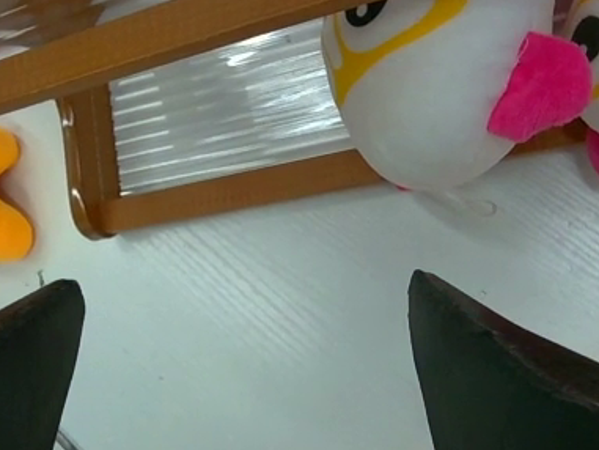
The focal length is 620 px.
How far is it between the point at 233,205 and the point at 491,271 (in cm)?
14.3

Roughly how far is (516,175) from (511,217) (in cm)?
2.2

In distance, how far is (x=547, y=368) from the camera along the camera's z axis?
0.090 metres

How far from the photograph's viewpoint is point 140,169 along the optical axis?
0.394 meters

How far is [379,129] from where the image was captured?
0.774ft

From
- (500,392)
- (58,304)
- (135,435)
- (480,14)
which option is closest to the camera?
(500,392)

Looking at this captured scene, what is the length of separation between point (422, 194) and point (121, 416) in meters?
0.236

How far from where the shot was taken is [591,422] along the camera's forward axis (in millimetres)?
68

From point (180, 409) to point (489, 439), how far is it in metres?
0.314

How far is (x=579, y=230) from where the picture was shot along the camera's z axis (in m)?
0.312

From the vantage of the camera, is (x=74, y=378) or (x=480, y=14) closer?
(x=480, y=14)

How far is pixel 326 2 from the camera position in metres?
0.193

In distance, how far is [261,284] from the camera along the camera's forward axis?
0.368 meters

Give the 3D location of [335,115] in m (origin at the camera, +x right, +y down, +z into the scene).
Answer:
(0.020, -0.062, 0.353)

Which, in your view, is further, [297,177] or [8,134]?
[8,134]

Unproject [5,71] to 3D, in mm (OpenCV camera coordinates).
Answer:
(-116, -60, 237)

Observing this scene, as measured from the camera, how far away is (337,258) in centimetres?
35.2

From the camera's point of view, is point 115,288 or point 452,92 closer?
point 452,92

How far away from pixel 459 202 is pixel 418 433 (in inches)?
4.88

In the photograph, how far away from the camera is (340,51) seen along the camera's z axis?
23.7cm

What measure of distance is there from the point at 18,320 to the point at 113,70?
0.435 ft

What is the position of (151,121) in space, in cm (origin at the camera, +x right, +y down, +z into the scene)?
(-9.5, -6.6, 39.2)

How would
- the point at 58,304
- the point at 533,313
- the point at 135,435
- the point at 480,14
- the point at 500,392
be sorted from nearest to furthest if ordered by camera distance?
the point at 500,392, the point at 58,304, the point at 480,14, the point at 533,313, the point at 135,435
